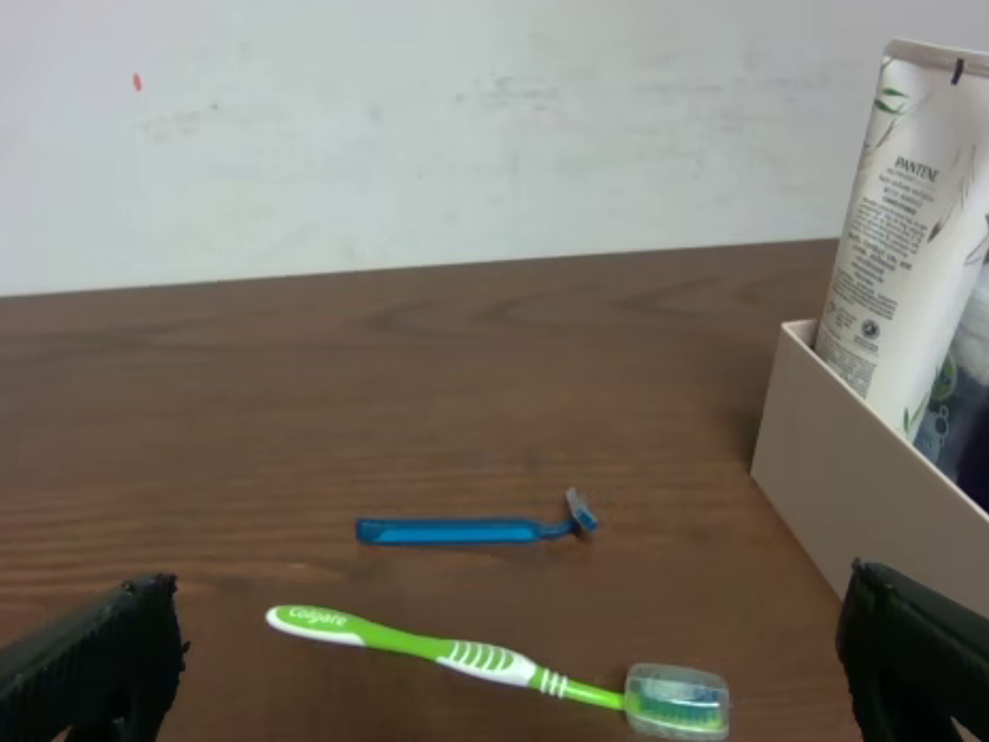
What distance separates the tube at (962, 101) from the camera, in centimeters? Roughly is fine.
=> about 24 centimeters
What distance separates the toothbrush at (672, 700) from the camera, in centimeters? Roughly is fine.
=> about 25 centimeters
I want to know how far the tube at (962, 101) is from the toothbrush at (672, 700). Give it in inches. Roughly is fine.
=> about 9 inches
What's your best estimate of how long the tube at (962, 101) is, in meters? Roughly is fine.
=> about 0.13 meters
